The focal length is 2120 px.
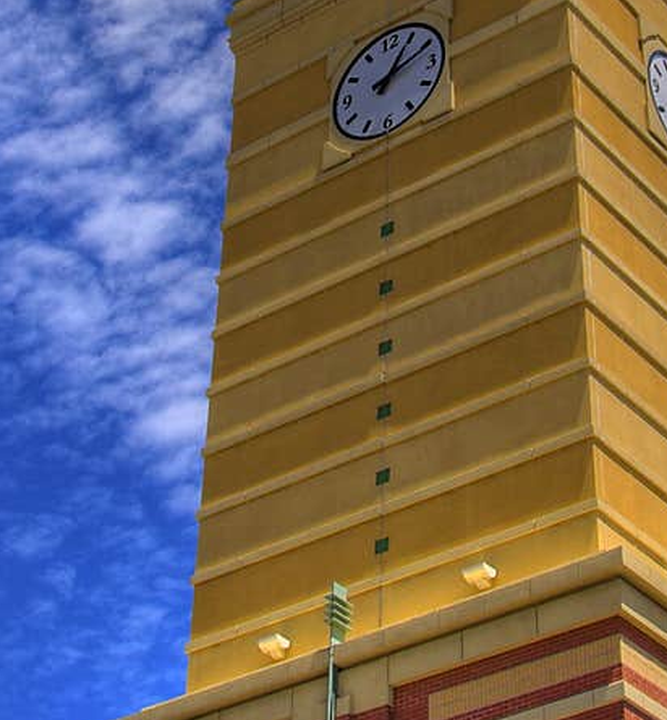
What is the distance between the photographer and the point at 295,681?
117ft

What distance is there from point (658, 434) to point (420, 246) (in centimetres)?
604

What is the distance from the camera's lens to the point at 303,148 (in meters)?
43.7

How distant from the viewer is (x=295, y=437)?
130 ft

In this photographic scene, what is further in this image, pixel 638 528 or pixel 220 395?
pixel 220 395

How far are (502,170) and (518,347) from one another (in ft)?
13.3

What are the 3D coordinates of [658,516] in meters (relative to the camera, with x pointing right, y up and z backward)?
(5.54, -2.68, -36.24)

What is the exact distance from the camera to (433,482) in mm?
37027

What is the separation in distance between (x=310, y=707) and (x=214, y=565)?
4.89 m

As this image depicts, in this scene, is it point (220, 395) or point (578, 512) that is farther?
point (220, 395)

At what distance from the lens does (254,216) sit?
43739 mm

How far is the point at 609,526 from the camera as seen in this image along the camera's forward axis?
1361 inches

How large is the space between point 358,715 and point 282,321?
31.6 ft

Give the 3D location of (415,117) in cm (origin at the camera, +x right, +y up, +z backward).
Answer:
(162, 481, -4192)

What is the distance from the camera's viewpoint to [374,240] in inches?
1613

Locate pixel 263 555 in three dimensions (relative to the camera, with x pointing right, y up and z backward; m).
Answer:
(-1.28, -3.55, -38.67)

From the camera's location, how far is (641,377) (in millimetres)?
37579

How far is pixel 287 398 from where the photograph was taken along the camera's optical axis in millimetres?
40461

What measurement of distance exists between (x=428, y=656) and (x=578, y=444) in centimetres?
432

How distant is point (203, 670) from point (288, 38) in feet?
48.0

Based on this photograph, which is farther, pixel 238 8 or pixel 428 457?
pixel 238 8
